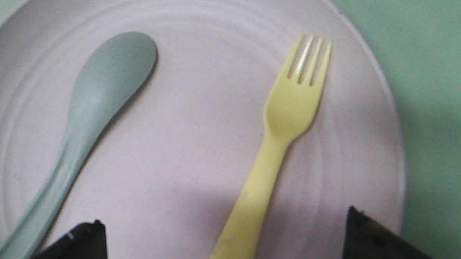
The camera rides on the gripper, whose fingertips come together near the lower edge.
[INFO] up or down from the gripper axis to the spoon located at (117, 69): up
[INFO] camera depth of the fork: 0.196 m
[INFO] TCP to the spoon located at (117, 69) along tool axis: 0.103 m
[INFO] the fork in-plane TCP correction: 0.038 m right; 0.025 m up
